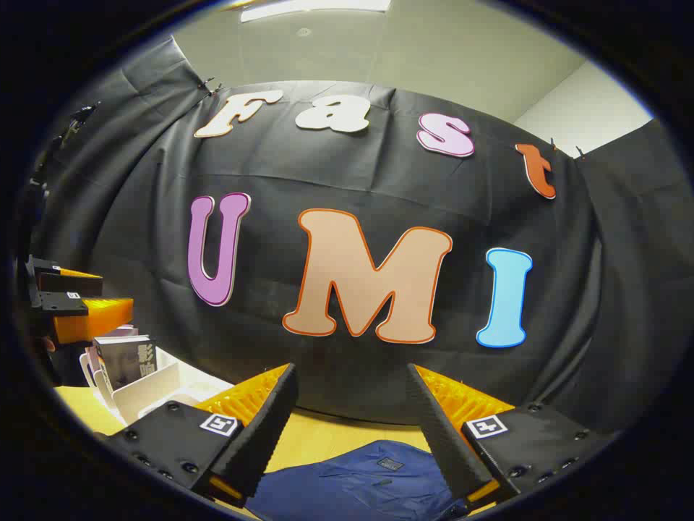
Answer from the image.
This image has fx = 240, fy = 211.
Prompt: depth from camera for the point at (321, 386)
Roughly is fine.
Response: 51 cm

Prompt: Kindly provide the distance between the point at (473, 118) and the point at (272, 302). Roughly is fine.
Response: 87 cm

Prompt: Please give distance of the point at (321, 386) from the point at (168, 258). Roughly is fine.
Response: 60 cm

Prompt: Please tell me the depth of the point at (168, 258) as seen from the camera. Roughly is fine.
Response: 55 cm

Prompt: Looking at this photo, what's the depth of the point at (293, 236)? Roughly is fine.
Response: 53 cm

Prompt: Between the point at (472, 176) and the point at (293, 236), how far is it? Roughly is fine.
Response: 49 cm

